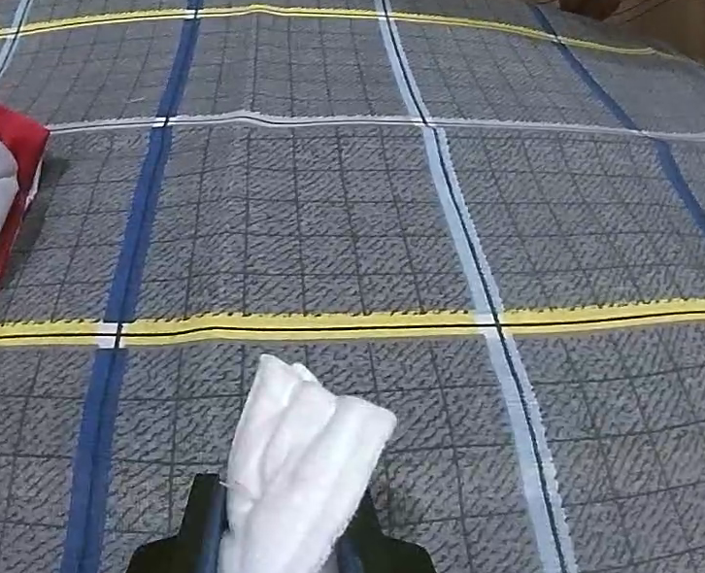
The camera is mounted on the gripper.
Prompt: Compute the depth of the folded white cloth seen at column 295, row 491 in camera coordinates.
Response: About 95 millimeters.

Prompt: Compute the depth of the surface at column 104, row 152 in camera coordinates.
Response: About 207 millimeters.

Prompt: Compute the depth of the tabletop seen at column 574, row 268 in camera coordinates.
Response: About 178 millimeters.

Prompt: Compute the depth of the surface at column 535, row 247 in camera coordinates.
Response: About 184 millimeters.

Prompt: Compute the depth of the surface at column 553, row 322 in camera coordinates.
Response: About 162 millimeters.

Prompt: Compute the depth of the surface at column 244, row 375 in camera coordinates.
Response: About 142 millimeters.

Prompt: Is the surface at column 299, row 96 or is the surface at column 231, row 335 the farther one from the camera?
Response: The surface at column 299, row 96 lies farther out.

